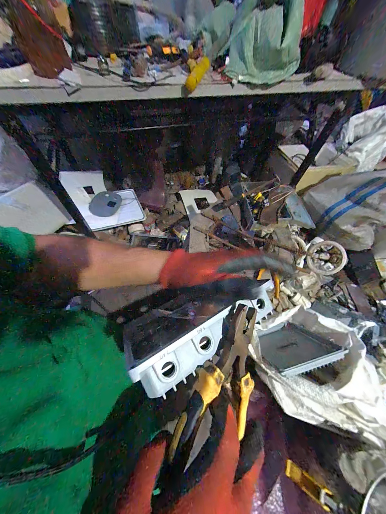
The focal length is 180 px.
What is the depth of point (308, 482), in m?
0.405
